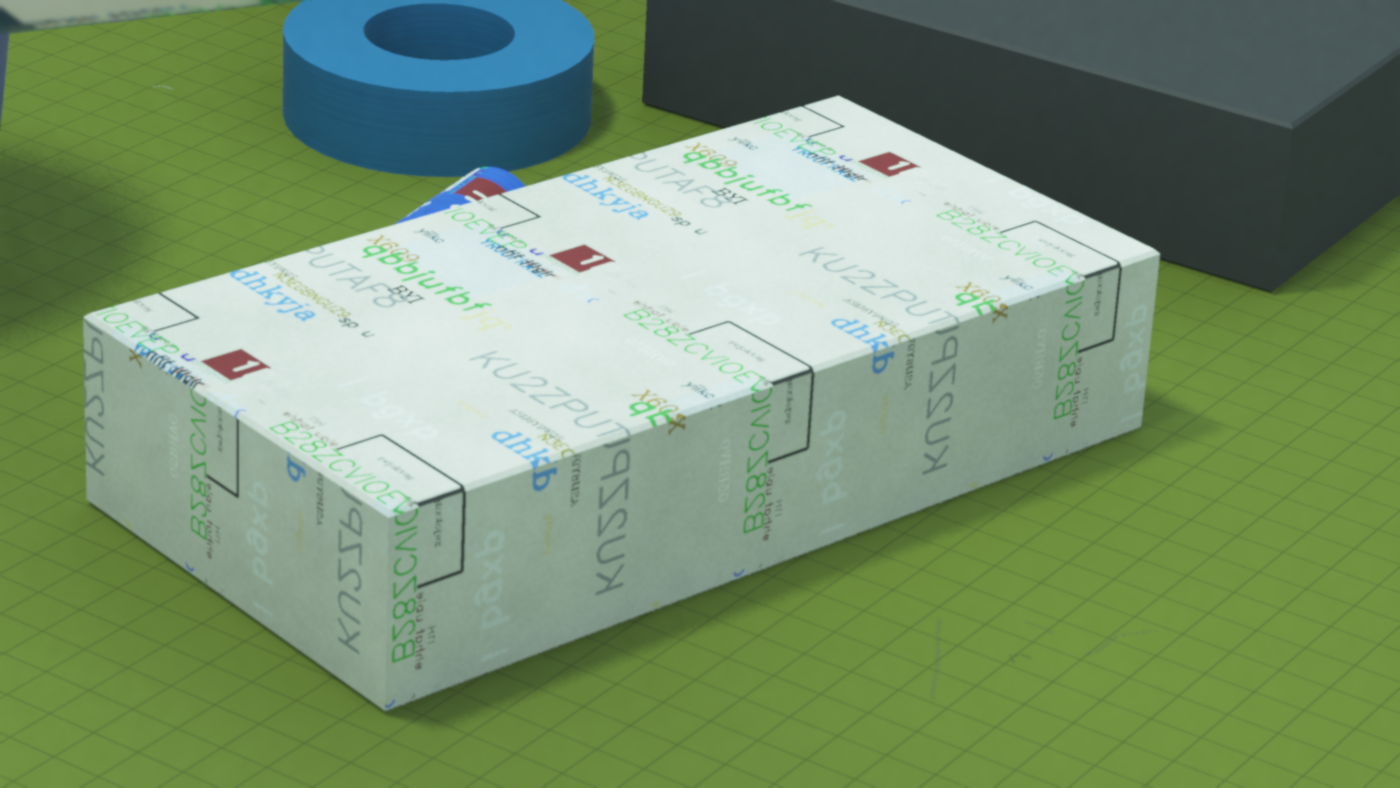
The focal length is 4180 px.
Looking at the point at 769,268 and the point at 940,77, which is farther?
the point at 940,77

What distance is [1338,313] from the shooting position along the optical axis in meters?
0.825

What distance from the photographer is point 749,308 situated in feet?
2.388

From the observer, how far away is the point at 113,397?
0.713 m

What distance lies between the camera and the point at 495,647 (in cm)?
68.3

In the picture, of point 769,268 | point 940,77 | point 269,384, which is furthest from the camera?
point 940,77

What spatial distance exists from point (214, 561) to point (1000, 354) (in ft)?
0.473

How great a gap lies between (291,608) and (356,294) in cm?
6.6

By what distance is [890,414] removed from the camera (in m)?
0.726

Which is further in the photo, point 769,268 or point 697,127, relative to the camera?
point 697,127

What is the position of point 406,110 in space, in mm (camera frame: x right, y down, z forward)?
(-60, -58, 856)

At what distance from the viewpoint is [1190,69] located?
2.748 ft

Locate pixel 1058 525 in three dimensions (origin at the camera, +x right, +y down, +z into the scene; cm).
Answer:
(6.3, 2.3, 74.0)

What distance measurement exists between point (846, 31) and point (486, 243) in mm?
145

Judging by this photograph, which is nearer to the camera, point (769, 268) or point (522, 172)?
point (769, 268)

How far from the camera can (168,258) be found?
820 mm

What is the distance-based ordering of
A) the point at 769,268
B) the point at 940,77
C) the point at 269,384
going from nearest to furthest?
the point at 269,384 < the point at 769,268 < the point at 940,77

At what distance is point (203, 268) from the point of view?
0.817 m

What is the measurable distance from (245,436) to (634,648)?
7.3cm

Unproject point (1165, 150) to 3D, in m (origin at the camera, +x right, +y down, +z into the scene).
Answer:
(0.093, -0.048, 0.832)

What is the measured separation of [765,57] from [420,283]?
0.553 ft

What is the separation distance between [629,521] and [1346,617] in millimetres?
126

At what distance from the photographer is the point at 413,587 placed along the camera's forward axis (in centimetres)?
66.5
